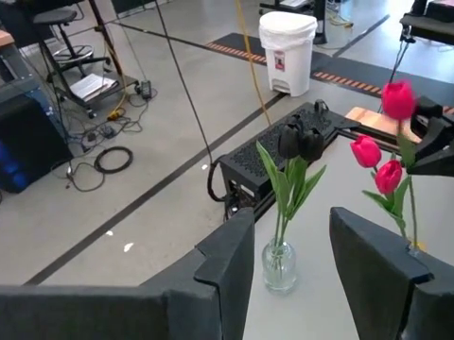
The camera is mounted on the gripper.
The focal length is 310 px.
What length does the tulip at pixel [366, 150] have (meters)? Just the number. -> 0.044
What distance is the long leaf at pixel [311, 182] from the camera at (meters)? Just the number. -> 0.470
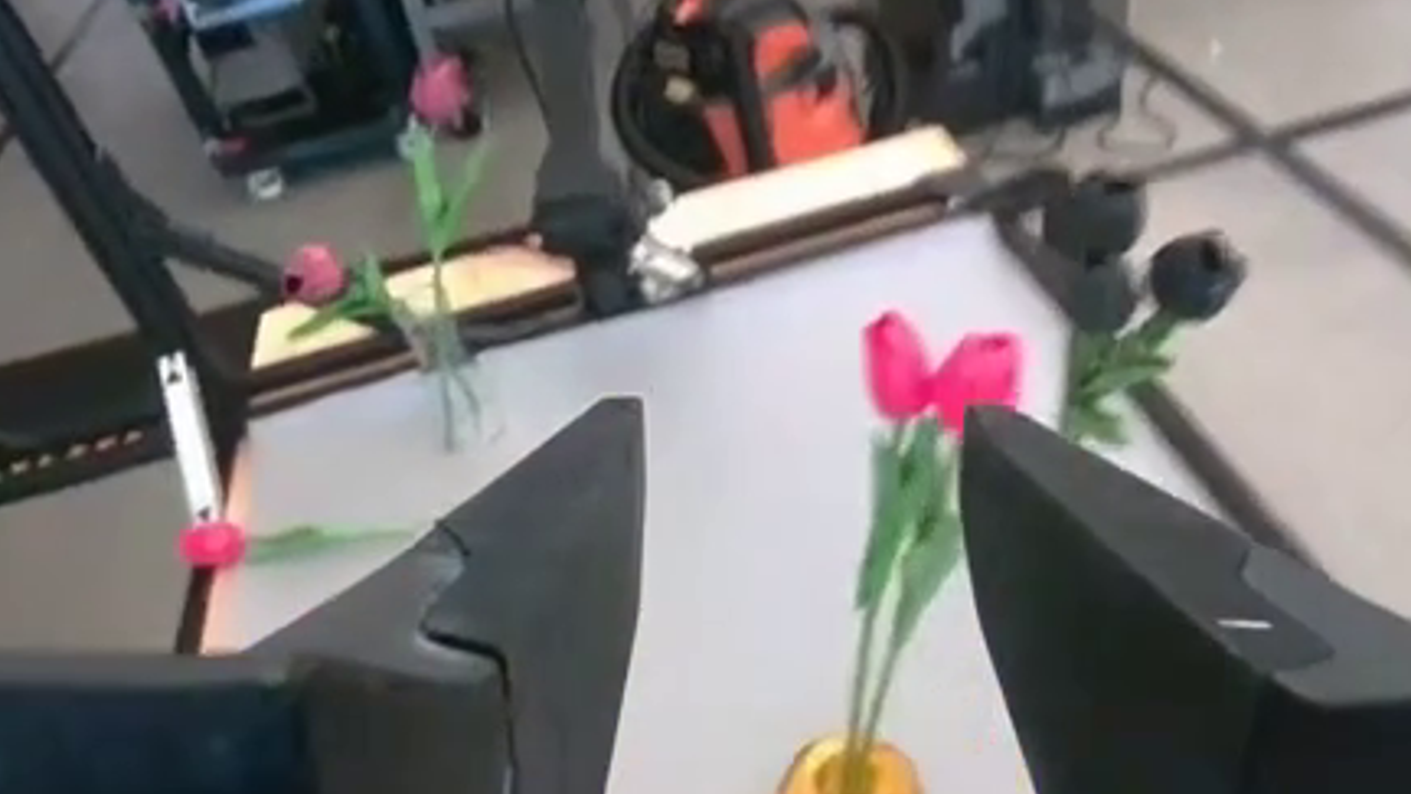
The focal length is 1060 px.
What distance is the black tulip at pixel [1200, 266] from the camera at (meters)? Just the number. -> 0.449
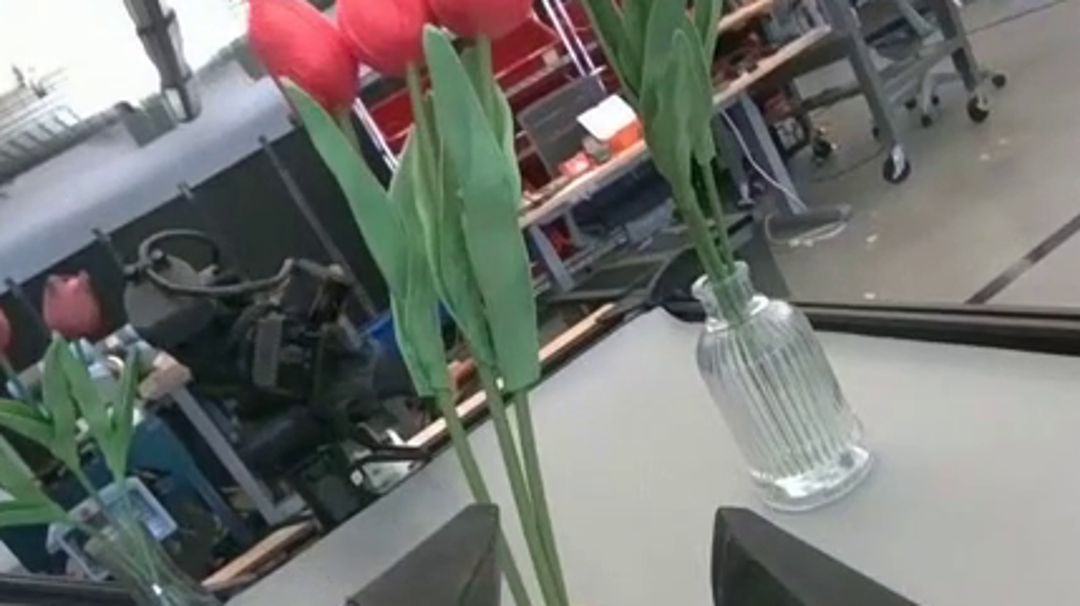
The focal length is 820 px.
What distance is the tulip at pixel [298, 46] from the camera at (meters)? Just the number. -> 0.256
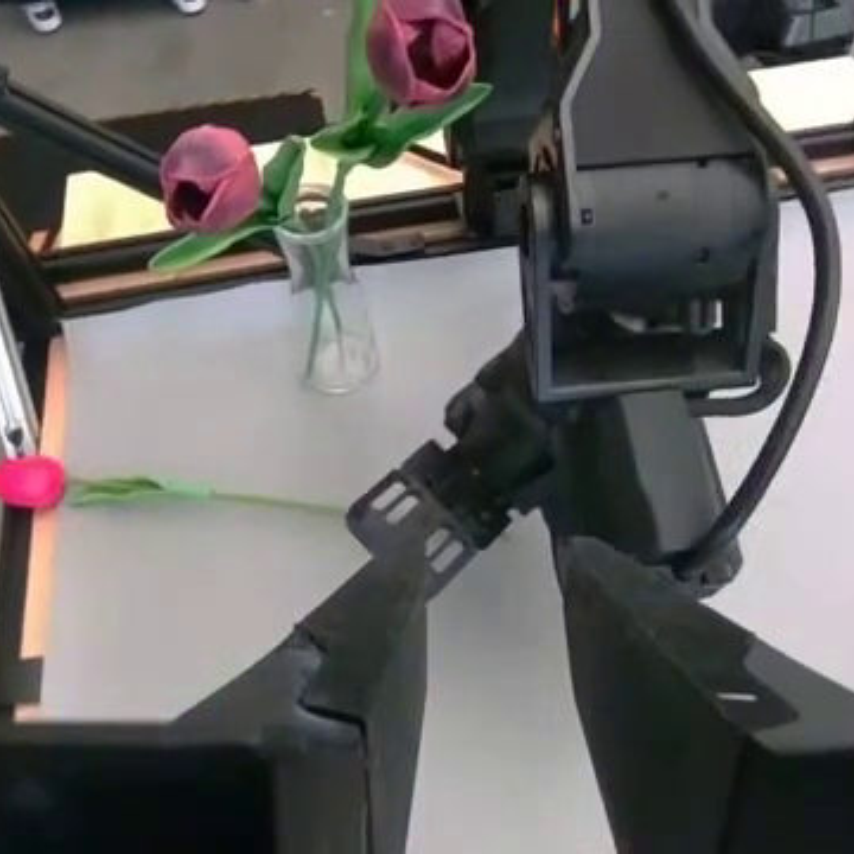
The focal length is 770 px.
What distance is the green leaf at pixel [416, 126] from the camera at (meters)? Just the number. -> 0.302
